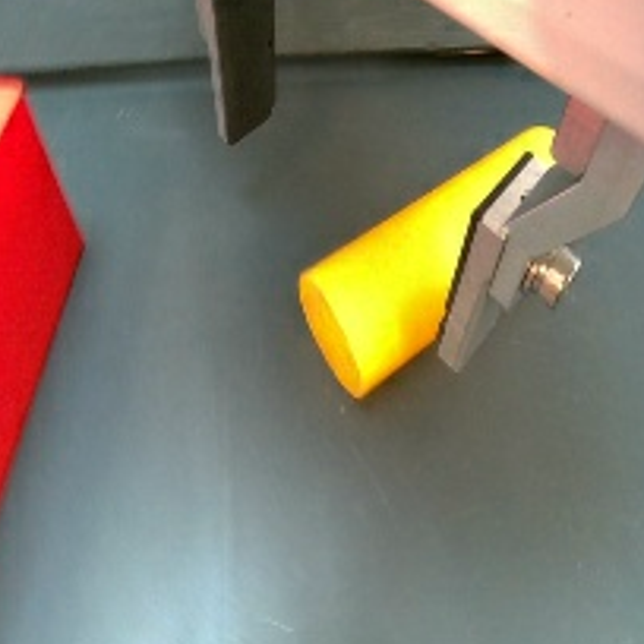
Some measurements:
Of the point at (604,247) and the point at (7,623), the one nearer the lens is the point at (7,623).
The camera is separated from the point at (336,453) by 143 millimetres.
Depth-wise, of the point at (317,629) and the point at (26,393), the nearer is the point at (317,629).
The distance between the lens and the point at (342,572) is 129 millimetres.
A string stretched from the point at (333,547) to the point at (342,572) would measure 5 millimetres.
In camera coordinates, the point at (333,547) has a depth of 131 millimetres.
